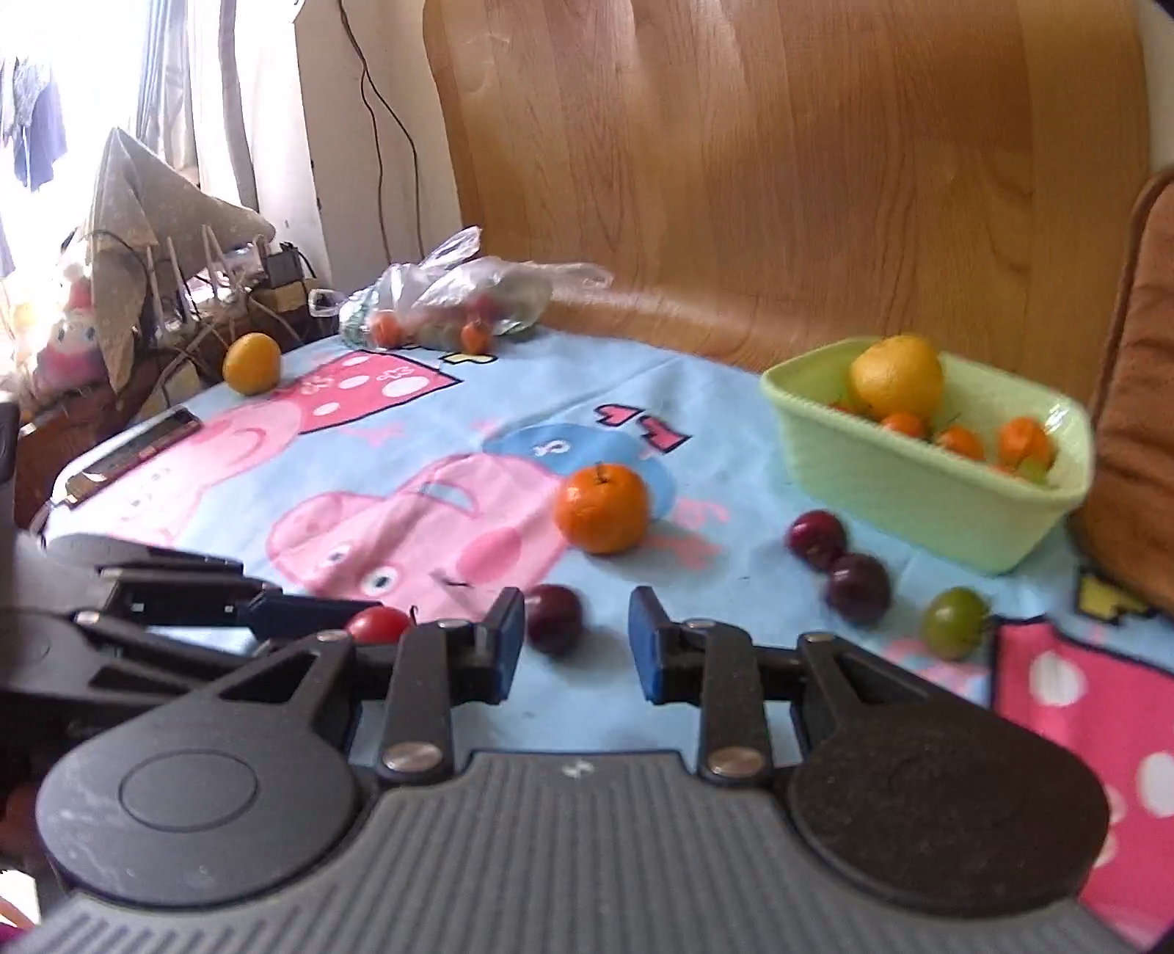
**Would the yellow fruit at <254, 356> need a longer hook than the orange at <601, 505> to pull it in to the camera?**
yes

**Panning a tight window horizontally from the orange at <601, 505> toward the green tomato at <952, 624>: is that a pan to the right or left?**
right

**Making a collage where they overlap and the real depth order is kept, which of the yellow fruit at <254, 356> or the orange at <601, 505> goes behind?**
the yellow fruit

**In a right-to-left scan of the image, is the green tomato at <952, 624> met after or before the midpoint?**
before

**Suppose the picture is drawn on a screen starting at its bottom row. Which shows up first, the yellow fruit at <254, 356> or the green tomato at <952, 624>?**
the green tomato

